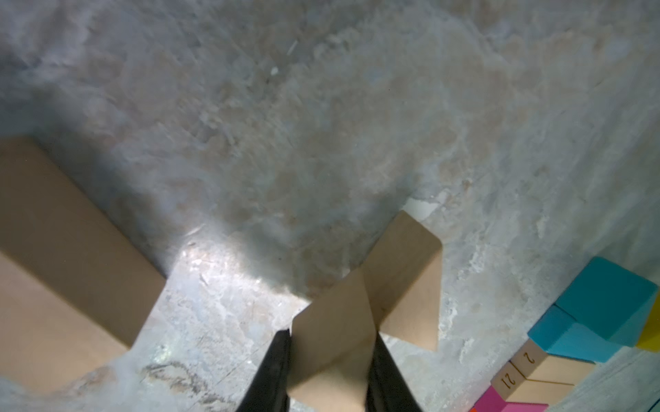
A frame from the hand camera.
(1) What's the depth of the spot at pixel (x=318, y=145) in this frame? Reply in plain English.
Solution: The spot at pixel (x=318, y=145) sits about 0.086 m away.
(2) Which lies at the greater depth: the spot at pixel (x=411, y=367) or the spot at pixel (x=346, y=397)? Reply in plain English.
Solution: the spot at pixel (x=411, y=367)
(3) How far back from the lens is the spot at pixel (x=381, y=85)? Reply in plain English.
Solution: Approximately 0.082 m.
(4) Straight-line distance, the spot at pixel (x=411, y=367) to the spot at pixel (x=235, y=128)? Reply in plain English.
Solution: Just about 0.174 m.
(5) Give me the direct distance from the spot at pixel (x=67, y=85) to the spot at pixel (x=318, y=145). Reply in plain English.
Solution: roughly 0.073 m
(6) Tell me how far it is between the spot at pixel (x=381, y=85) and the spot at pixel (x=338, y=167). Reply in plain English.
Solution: Approximately 0.031 m.
